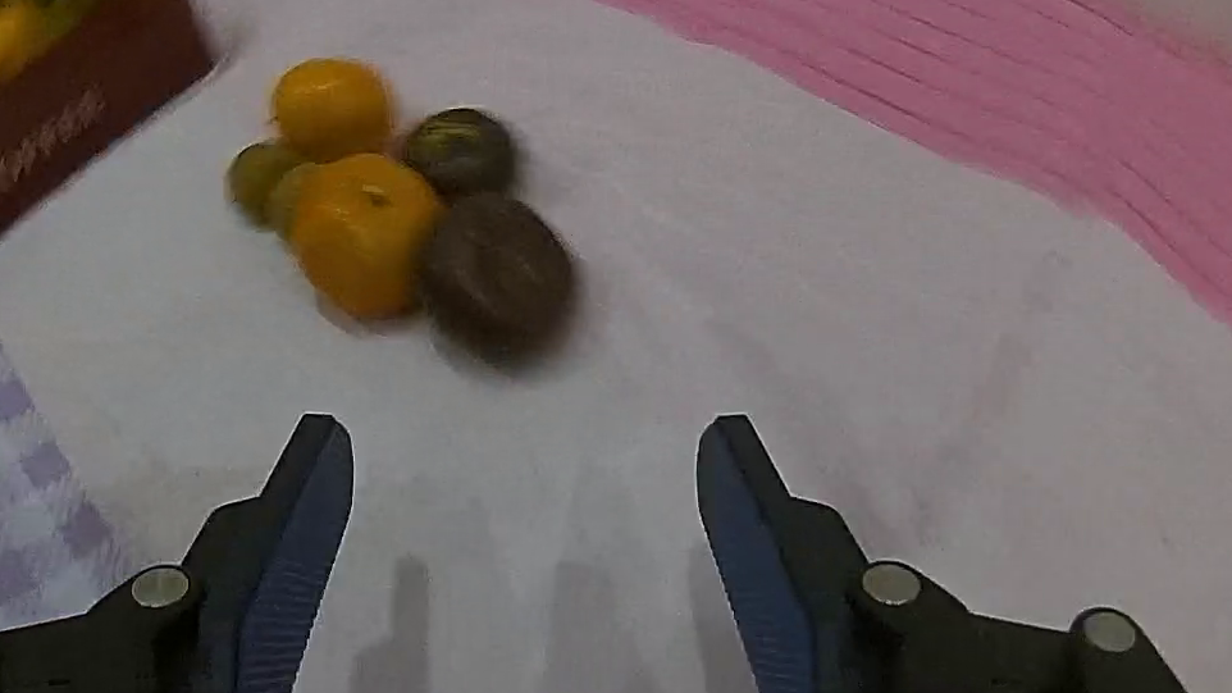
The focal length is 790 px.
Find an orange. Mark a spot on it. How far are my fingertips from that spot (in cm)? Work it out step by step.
Where the fingertips would meet: at (531, 447), depth ≈ 12.9 cm
Orange: at (363, 223), depth ≈ 19.2 cm
Forward = object depth - fingertip depth = 19.2 - 12.9 = 6.3 cm
Right of the fingertips ≈ -4.1 cm
Down from the fingertips ≈ -3.8 cm
Distance = sqrt(forward^2 + right^2 + down^2) = sqrt(6.3^2 + (-4.1)^2 + (-3.8)^2) = 8.4 cm
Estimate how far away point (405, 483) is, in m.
0.178
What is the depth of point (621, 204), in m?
0.230
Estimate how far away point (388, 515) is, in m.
0.173
